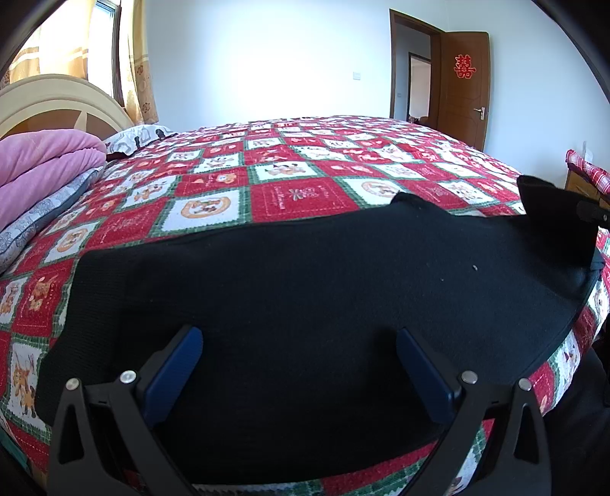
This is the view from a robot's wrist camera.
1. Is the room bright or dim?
bright, daylit
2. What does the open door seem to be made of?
brown wood
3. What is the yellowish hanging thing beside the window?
a curtain
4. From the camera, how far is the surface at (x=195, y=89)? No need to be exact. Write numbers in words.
one thousand five hundred sixty-five millimetres
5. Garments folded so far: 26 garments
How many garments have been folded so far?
26 garments
